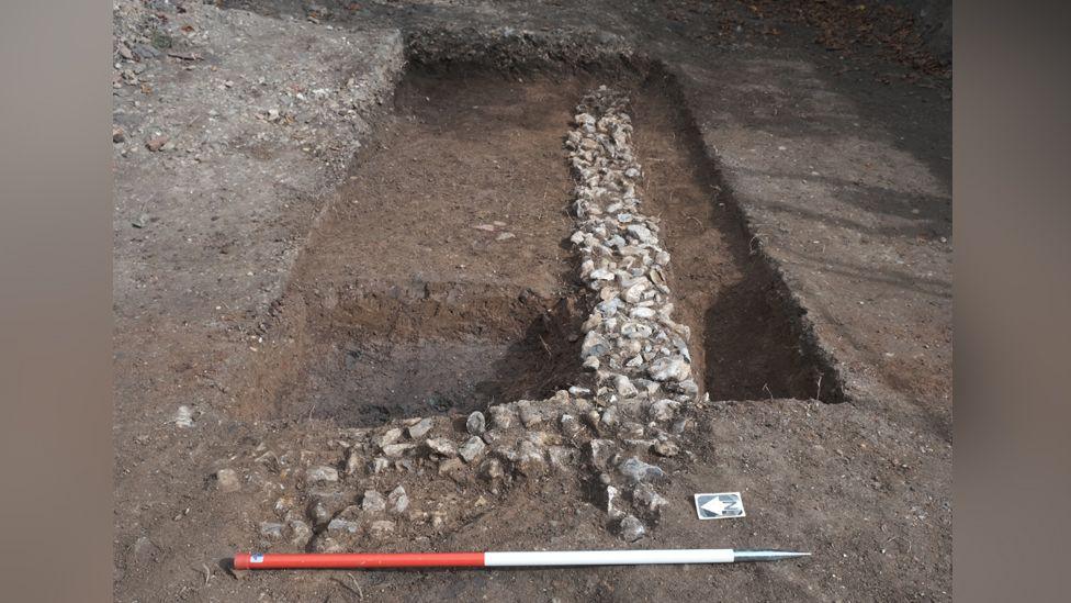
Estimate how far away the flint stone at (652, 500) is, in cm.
342.0
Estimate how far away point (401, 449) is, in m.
3.821
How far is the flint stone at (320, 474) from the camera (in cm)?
368.8
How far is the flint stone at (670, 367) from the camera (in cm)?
438.3
